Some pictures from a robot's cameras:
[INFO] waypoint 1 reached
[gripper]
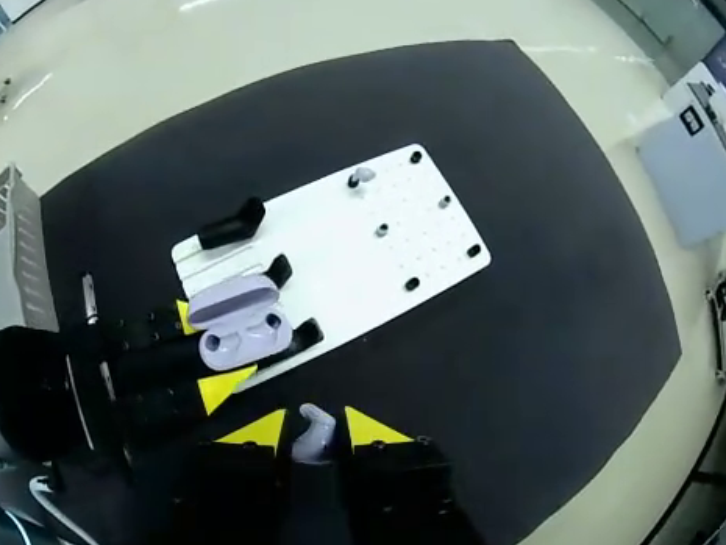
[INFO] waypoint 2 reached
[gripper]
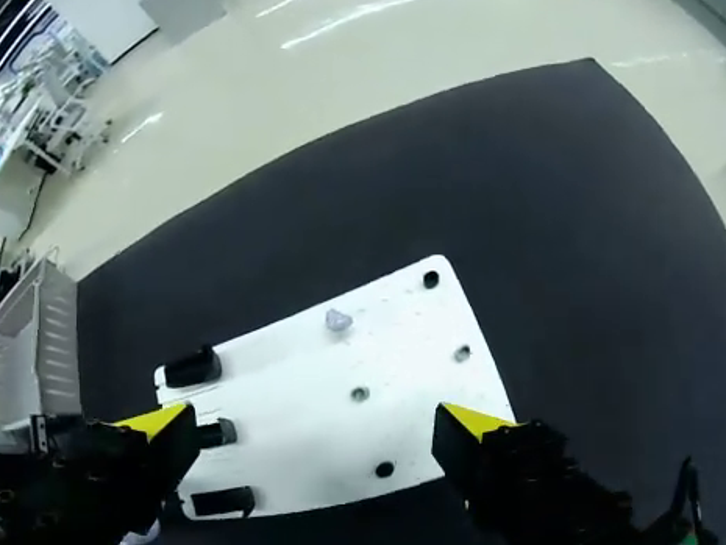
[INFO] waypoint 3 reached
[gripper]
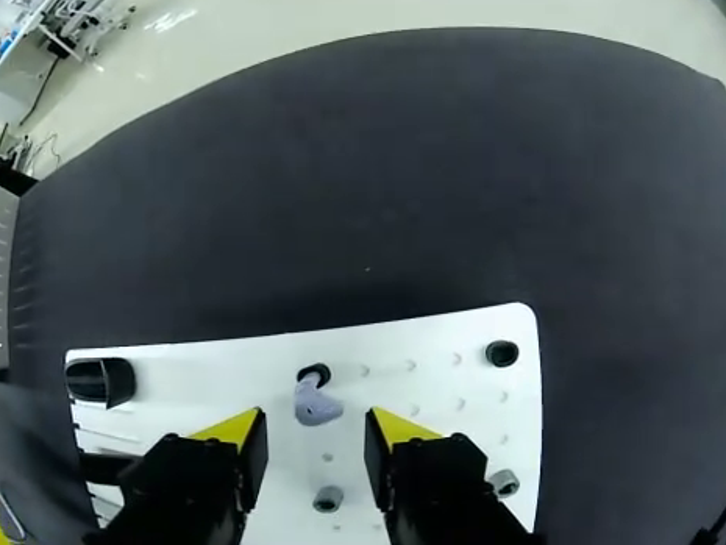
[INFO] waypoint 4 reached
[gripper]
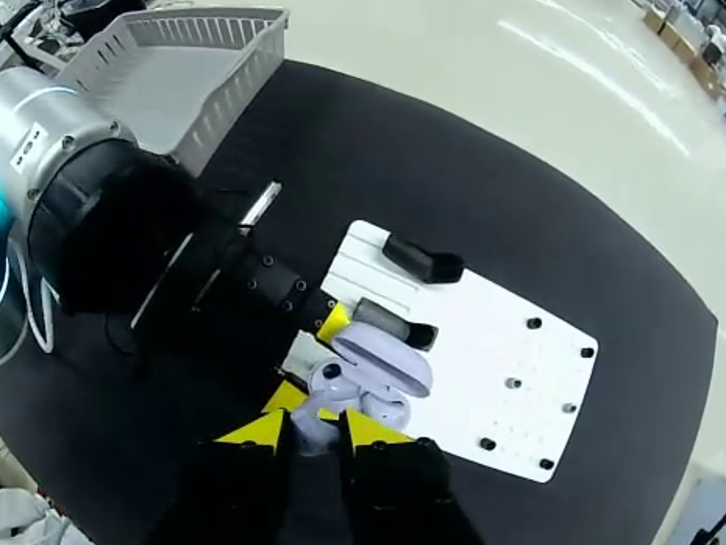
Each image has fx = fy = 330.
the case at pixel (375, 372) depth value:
14 cm
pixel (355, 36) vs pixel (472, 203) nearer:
Pixel (472, 203)
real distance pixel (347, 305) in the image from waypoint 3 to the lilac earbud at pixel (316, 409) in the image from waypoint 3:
6 cm
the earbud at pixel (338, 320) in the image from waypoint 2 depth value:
23 cm
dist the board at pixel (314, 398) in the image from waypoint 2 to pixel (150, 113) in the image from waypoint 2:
280 cm
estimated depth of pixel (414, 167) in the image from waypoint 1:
35 cm
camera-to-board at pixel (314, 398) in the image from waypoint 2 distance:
24 cm
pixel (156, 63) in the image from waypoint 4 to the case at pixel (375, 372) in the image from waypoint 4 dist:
54 cm
